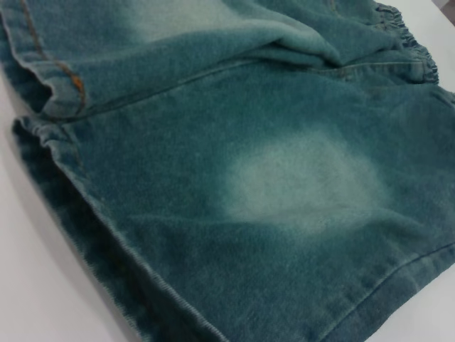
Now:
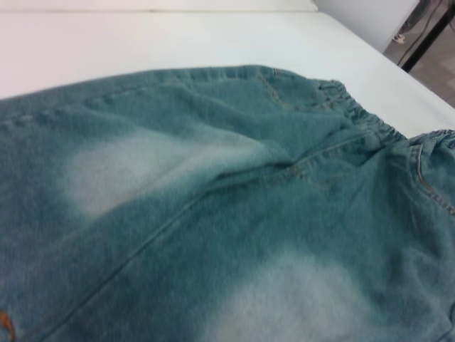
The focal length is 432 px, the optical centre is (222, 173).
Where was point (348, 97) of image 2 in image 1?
[402, 26]
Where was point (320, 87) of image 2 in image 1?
[377, 9]
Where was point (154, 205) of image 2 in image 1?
[214, 41]
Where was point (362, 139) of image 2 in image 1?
[410, 65]
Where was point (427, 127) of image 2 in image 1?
out of view
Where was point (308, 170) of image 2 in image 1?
[354, 77]
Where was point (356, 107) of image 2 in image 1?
[409, 36]
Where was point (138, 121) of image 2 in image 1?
out of view
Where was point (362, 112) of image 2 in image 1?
[413, 43]
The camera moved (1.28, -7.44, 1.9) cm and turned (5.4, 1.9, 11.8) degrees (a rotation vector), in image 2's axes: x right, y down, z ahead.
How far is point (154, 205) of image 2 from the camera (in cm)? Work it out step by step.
Match in image 1: (214, 41)
Lens distortion: small
With the camera's turn undone = (214, 41) rotated by (-5.4, -1.9, -11.8) degrees = (178, 90)
Shift in y = 90 − 205 = -115 px
Pixels from centre = 90 − 173 = -83 px
Depth = (focal length × move down − pixels from centre × move ahead) / shift = (432 × (-7.44) − (-83) × 1.9) / (-115) = (-3214.08 − (-157.7)) / (-115) = -3056.38 / (-115) = 26.6 cm
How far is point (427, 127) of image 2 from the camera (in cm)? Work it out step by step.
Match in image 1: out of view, so can't triangulate
Depth by eye ≈ 65.4 cm
